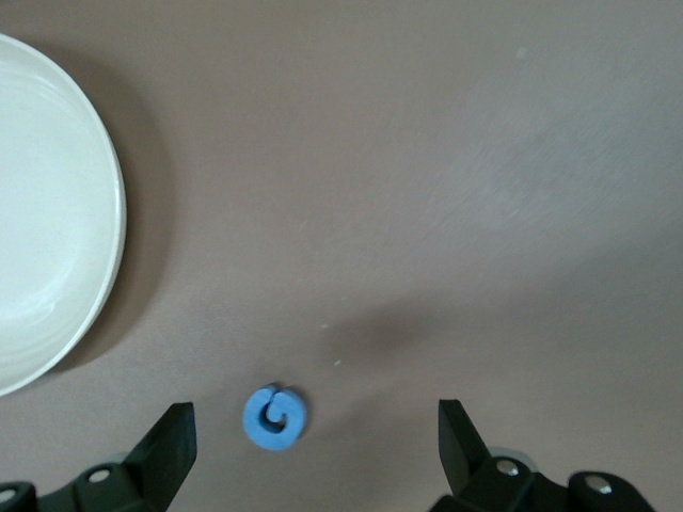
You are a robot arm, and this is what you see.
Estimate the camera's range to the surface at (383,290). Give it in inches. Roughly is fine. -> About 8 inches.
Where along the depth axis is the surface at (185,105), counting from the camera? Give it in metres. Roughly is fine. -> I'd estimate 0.23 metres.
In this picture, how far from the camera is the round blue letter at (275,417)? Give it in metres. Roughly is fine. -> Its depth is about 0.21 metres.
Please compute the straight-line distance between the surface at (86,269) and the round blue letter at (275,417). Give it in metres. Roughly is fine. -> ~0.13 metres
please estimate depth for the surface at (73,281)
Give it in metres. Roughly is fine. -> Estimated at 0.23 metres.
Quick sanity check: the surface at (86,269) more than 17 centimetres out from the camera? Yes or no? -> yes
